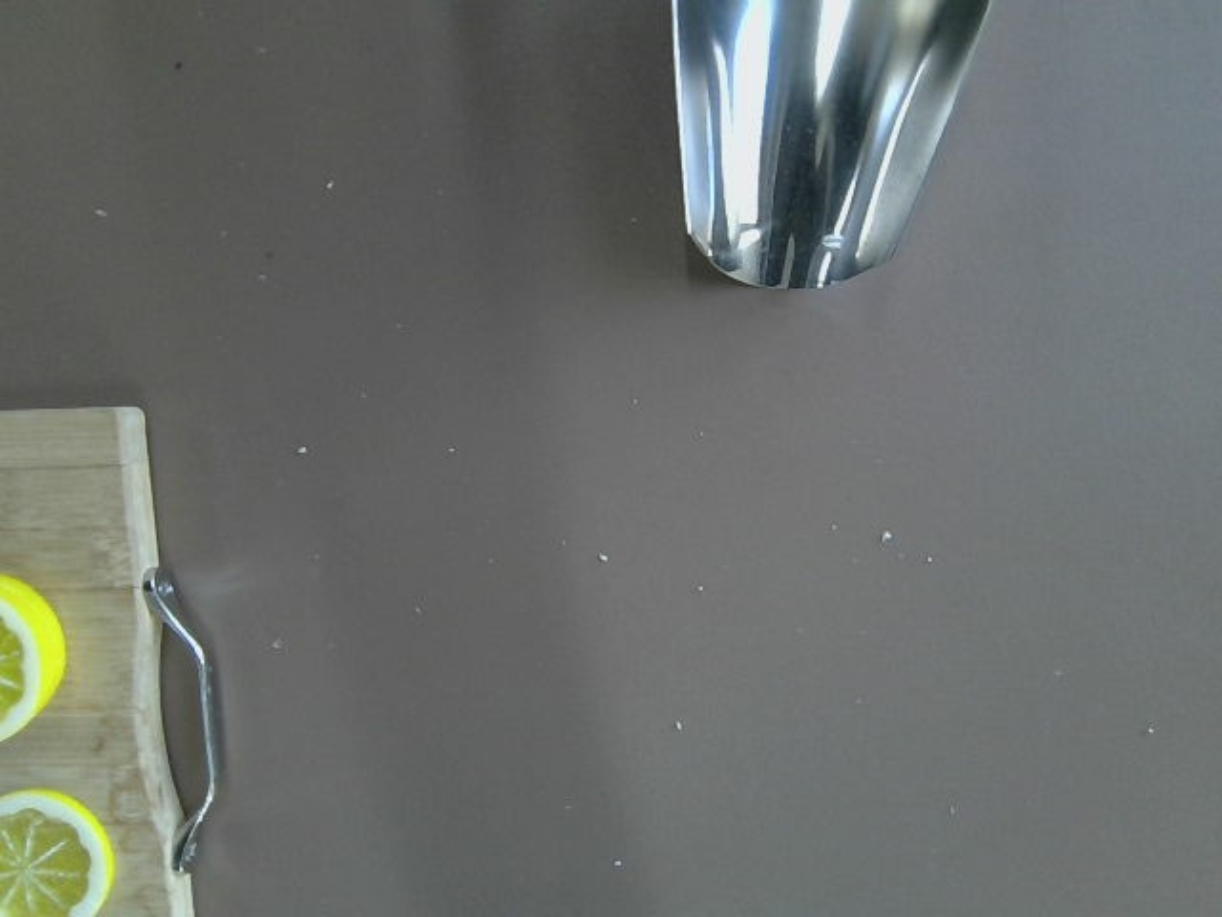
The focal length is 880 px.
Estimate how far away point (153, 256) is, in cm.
32.1
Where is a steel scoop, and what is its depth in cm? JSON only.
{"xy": [816, 104], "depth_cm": 28.3}
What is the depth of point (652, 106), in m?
0.31
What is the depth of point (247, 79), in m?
0.31
